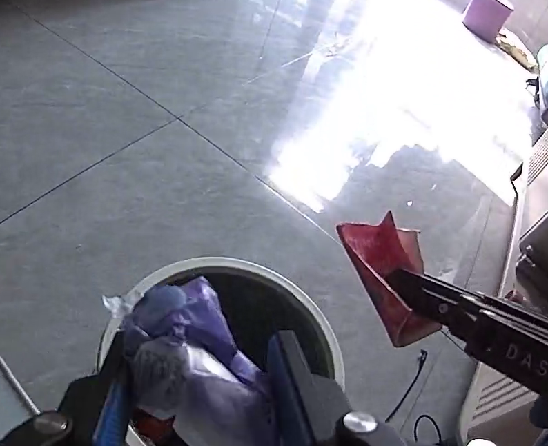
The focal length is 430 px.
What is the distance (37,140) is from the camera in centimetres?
79.7

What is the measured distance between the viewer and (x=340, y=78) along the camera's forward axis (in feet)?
4.587

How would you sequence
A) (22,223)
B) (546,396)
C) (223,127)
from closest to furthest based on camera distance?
1. (546,396)
2. (22,223)
3. (223,127)

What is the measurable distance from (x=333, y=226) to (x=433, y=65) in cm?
135.5

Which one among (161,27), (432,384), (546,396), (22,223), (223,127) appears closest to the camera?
(546,396)

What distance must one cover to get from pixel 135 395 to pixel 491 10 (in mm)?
3360

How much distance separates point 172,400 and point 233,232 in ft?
2.417

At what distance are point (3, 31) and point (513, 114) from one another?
88.46 inches

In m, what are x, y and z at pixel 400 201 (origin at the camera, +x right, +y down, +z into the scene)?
(0.335, -0.057, 1.083)

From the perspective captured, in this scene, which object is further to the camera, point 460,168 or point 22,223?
point 460,168

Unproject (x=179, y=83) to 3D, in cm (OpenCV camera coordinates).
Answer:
(-24.6, -37.5, 107.4)

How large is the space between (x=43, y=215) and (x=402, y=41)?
1848 millimetres

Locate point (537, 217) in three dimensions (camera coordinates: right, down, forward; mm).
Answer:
(648, -16, 887)

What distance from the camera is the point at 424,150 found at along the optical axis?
4.259ft

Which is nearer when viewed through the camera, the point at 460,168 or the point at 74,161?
the point at 74,161

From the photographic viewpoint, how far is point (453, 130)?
147.4 cm

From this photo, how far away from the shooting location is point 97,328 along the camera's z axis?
614mm

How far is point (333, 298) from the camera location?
0.813 meters

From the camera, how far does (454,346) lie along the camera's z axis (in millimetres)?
847

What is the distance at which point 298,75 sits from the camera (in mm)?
1308

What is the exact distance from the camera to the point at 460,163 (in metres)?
1.338

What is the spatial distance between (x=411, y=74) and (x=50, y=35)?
138.9 centimetres

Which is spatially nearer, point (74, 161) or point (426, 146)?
point (74, 161)
